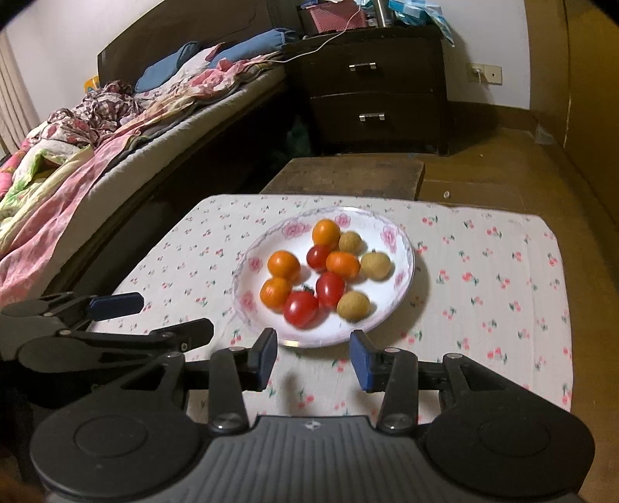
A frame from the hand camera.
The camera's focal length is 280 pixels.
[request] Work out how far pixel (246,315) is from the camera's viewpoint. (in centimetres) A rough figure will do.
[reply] 26 centimetres
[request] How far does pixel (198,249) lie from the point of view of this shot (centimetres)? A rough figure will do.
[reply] 41 centimetres
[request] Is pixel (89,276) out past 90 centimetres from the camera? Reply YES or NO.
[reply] NO
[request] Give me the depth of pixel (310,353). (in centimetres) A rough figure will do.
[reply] 25 centimetres
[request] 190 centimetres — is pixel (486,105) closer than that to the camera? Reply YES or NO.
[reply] YES
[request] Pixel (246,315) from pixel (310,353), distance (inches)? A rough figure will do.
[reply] 3 inches
